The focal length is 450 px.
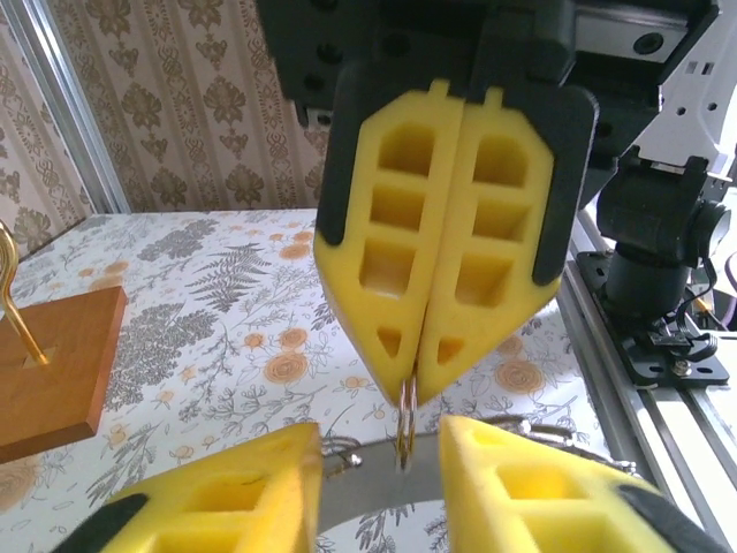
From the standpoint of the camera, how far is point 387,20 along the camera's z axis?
0.312 feet

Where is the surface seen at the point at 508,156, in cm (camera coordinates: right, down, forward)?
(2.8, -2.5, 9.1)

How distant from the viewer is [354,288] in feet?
0.294

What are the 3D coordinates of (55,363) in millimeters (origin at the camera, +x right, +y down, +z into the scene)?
(-292, 80, 410)

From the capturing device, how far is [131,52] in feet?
2.174

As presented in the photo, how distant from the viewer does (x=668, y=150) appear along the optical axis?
1.083 feet

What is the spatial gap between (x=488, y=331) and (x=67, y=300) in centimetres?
55.0

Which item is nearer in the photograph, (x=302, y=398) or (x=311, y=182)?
(x=302, y=398)

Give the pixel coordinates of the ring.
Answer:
(407, 424)

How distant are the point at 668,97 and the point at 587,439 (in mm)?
254

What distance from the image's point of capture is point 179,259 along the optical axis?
1.961ft

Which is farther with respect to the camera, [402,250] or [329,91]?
[329,91]

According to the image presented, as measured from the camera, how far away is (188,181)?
2.527 ft

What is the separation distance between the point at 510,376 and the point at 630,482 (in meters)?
0.324

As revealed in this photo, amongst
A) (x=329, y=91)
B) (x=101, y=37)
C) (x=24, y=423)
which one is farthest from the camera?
(x=101, y=37)

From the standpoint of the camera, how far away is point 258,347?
432 millimetres

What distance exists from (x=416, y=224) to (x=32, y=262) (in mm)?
723

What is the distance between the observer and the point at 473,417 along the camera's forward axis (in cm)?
34.2
